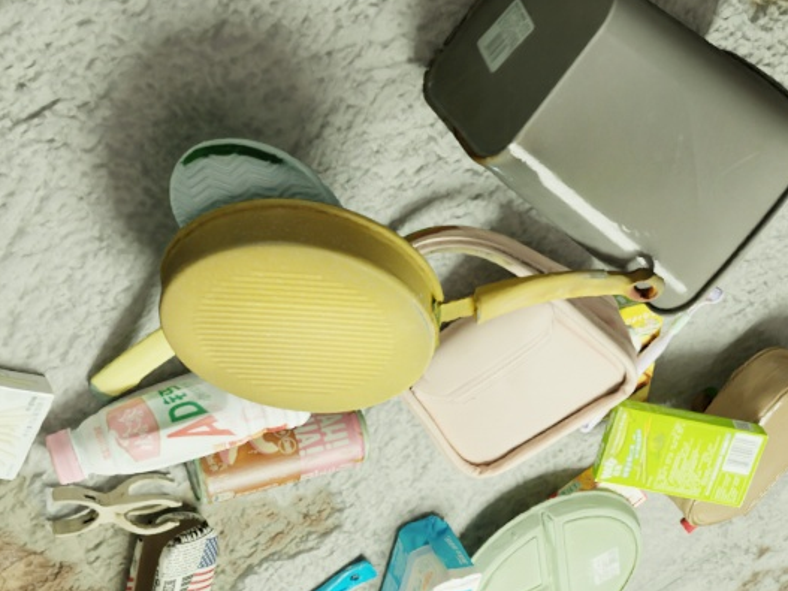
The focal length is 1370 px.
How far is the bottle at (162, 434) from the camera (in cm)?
107.8
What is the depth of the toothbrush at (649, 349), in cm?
128.9
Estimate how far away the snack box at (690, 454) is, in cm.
134.2
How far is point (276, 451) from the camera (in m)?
1.12
